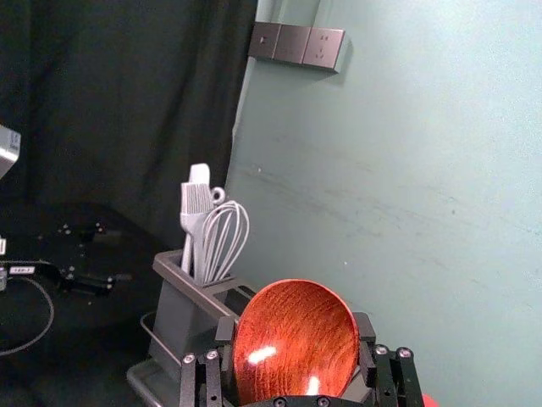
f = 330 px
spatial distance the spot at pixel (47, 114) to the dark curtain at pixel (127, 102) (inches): 6.8
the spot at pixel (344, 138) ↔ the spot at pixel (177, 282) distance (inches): 24.0
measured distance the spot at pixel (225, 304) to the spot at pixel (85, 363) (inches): 8.5
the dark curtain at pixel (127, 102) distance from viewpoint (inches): 32.0
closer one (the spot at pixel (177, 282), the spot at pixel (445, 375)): spot at pixel (177, 282)
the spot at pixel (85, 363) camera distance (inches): 15.3
